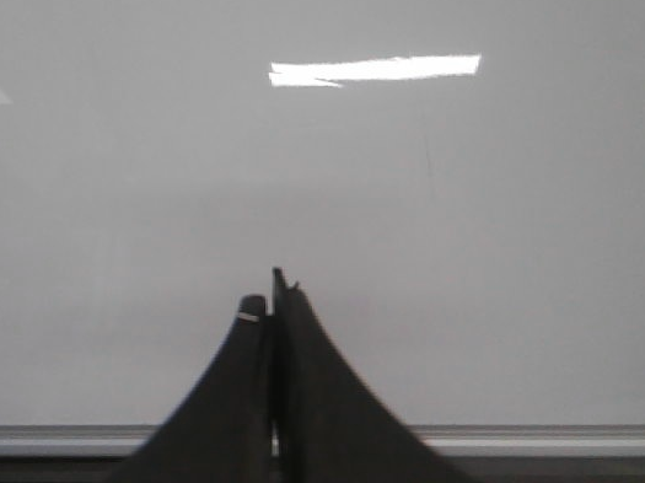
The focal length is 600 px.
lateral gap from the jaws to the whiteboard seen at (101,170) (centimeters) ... left 10.1
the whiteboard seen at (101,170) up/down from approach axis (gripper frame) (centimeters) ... down 5.3
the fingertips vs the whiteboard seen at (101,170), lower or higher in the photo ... lower
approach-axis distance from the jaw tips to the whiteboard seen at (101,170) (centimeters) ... 23.7
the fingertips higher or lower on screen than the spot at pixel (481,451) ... higher
